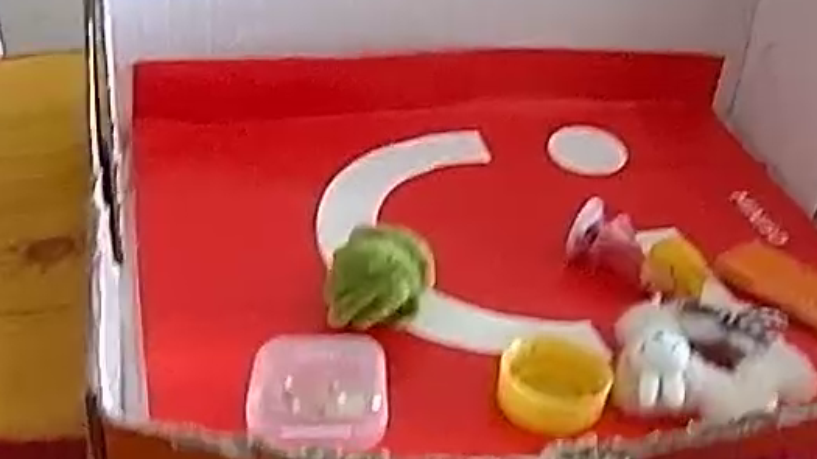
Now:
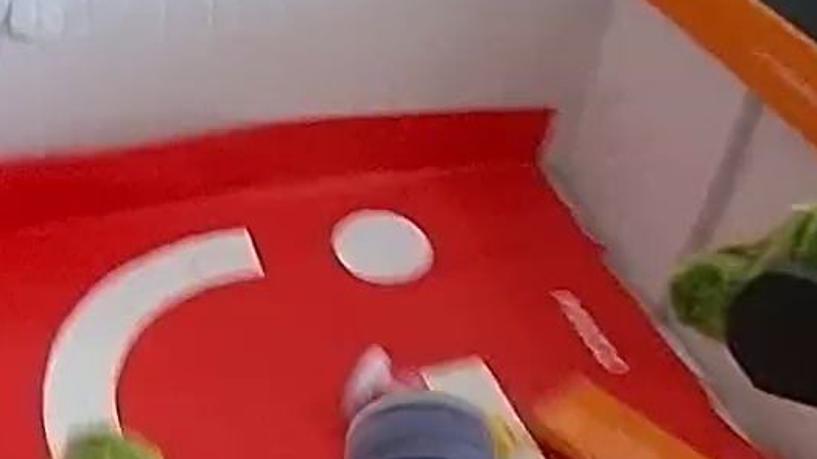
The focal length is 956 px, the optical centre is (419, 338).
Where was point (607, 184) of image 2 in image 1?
[769, 115]
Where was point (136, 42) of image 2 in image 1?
out of view
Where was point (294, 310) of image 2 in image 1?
[519, 187]
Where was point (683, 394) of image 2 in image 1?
out of view
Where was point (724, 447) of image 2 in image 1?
out of view
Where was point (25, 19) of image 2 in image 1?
out of view
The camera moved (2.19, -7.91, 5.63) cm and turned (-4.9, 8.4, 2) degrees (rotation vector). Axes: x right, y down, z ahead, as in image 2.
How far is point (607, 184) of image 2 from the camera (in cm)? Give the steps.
In image 1: (769, 115)
Lens distortion: too large to triangulate
Depth by eye: about 34.3 cm
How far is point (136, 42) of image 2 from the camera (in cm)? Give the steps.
In image 1: out of view, so can't triangulate
Depth by eye: about 27.6 cm
